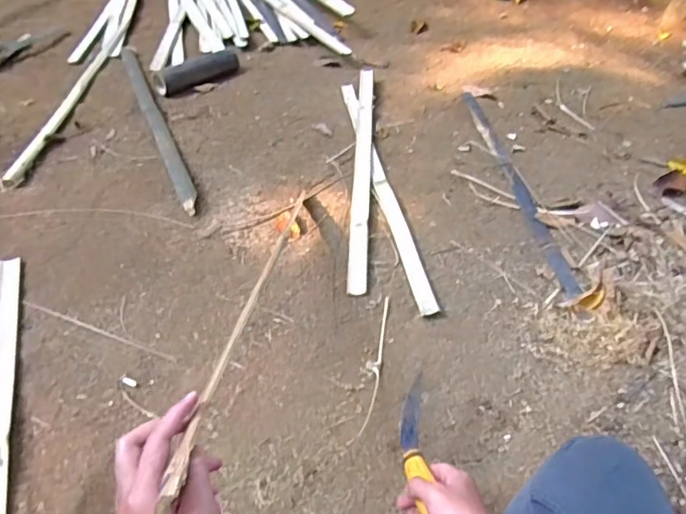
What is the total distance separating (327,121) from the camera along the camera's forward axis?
1506mm

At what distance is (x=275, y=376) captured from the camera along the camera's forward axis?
2.989ft

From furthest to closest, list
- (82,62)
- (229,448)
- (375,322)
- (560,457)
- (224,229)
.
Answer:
1. (82,62)
2. (224,229)
3. (375,322)
4. (229,448)
5. (560,457)

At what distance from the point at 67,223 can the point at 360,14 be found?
144.6 centimetres

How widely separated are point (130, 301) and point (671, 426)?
93.9 centimetres

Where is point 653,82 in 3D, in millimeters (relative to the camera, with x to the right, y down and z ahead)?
(1050, -591, 1774)

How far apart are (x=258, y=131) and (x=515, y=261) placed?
757 mm

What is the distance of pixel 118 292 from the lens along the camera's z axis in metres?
1.037

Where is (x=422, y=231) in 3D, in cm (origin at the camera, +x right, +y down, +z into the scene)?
(16.9, -5.5, 115.0)

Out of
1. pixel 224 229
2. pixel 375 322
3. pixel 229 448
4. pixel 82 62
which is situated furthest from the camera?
pixel 82 62

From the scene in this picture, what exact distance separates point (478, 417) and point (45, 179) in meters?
1.080

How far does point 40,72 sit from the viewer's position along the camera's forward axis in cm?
166.5

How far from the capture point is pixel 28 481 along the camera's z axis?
79.3cm

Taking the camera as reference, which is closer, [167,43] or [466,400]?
[466,400]

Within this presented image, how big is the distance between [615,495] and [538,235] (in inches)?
27.94

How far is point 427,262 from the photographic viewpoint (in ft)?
3.584

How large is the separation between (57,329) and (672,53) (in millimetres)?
2215

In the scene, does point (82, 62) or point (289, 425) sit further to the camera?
point (82, 62)

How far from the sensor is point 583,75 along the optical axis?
1.740 meters

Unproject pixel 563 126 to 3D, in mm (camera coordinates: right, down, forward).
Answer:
(628, -373, 1513)

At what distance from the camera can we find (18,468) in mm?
804

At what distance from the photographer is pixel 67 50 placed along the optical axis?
184.3 cm

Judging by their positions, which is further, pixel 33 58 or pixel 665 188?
pixel 33 58
